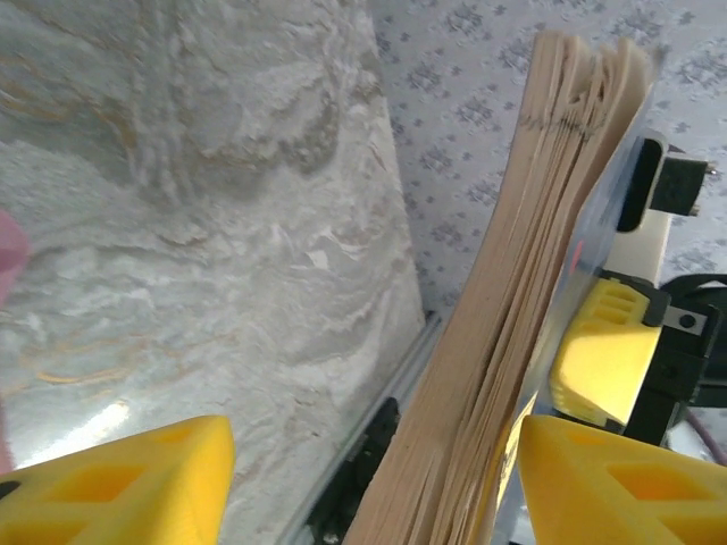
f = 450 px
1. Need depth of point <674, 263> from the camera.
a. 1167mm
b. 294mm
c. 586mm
c. 586mm
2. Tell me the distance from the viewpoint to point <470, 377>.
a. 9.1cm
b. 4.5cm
a. 9.1cm
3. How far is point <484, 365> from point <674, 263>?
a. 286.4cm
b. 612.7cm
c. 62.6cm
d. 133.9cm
c. 62.6cm
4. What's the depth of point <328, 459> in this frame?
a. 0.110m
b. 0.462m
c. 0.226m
b. 0.462m
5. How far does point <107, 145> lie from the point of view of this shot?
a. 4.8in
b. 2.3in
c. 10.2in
c. 10.2in
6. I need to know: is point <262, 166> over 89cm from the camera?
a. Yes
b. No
b. No
